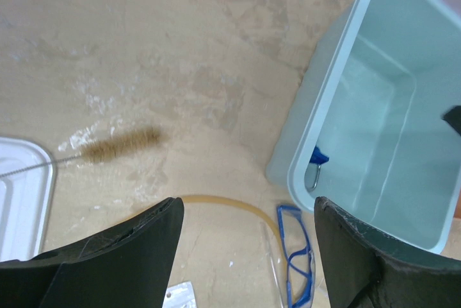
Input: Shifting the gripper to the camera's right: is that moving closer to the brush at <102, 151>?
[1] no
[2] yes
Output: 1
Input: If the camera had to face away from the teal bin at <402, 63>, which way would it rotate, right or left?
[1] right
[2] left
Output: 2
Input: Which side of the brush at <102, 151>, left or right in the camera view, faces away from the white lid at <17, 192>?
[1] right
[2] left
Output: 1
